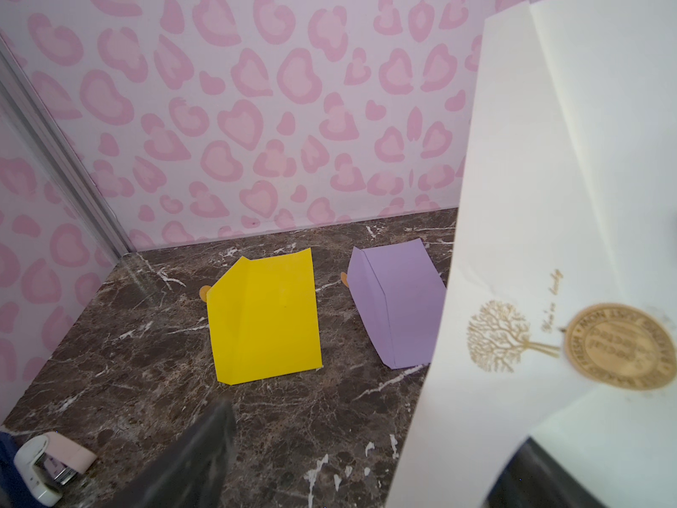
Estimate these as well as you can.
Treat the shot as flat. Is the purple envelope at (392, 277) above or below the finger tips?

above

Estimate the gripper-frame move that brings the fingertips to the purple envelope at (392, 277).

right: 6.6 cm, down: 15.1 cm and forward: 32.7 cm

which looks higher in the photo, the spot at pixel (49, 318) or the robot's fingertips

the spot at pixel (49, 318)

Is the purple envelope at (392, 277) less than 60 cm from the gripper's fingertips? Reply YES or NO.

YES

